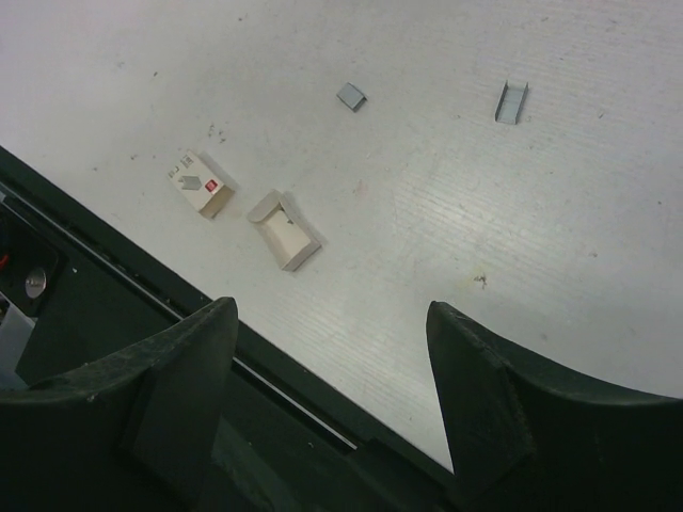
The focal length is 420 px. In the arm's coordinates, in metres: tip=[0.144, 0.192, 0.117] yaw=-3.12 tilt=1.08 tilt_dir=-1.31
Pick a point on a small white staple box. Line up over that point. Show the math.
Small white staple box: pixel (193, 178)
Spot straight below the gripper: (414, 313)
Gap right in the picture ≈ -0.165 m
Gap up in the picture ≈ 0.104 m
Picture right, in the arm's axes = (cos(yaw), sin(yaw)) = (cos(-3.12), sin(-3.12)) = (-1.000, -0.022)
Picture up, in the arm's axes = (-sin(yaw), cos(yaw)) = (0.022, -1.000)
Move = gap right × picture right + gap up × picture up = -0.165 × (-1.000, -0.022) + 0.104 × (0.022, -1.000) = (0.167, -0.100) m
New position = tip + move = (0.144, 0.192) + (0.167, -0.100) = (0.311, 0.092) m
Length of the move = √(0.167² + (-0.100)²) = 0.195 m
Lined up before the move (within 0.02 m)? 0.195 ≥ 0.02, so no
